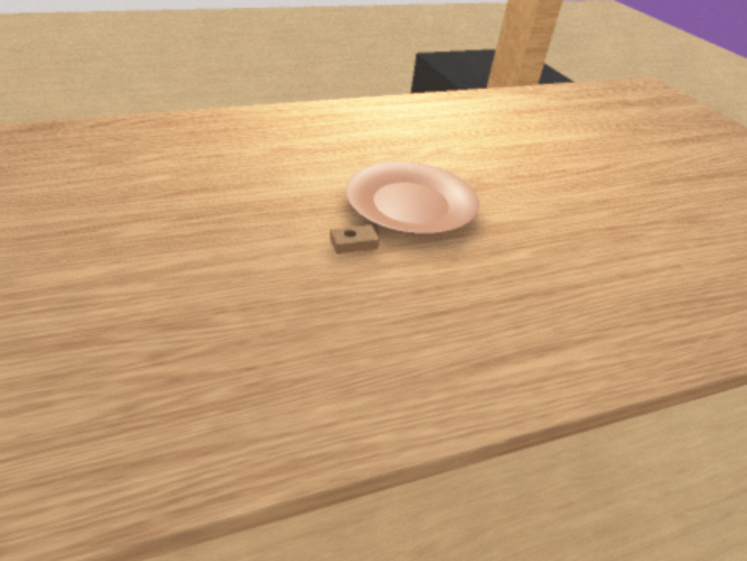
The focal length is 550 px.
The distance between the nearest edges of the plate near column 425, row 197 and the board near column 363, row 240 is 0.7 centimetres.
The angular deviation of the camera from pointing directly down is 50°.
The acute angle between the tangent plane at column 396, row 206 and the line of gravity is 90°.
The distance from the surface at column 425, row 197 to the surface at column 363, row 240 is 17.5 centimetres.
